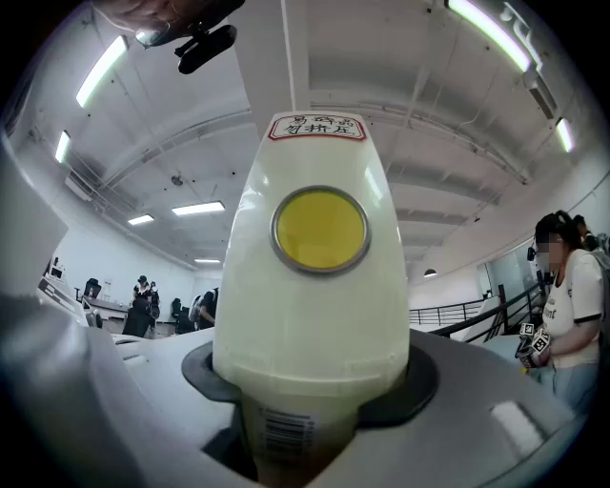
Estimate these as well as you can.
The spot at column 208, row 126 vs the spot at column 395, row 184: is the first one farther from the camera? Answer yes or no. No.
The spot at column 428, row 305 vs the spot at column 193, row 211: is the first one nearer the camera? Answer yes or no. No.
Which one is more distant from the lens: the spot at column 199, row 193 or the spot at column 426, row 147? The spot at column 199, row 193.
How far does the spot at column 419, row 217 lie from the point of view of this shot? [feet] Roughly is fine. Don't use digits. Twelve feet.
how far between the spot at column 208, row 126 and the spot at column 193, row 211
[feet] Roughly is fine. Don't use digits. Five feet.
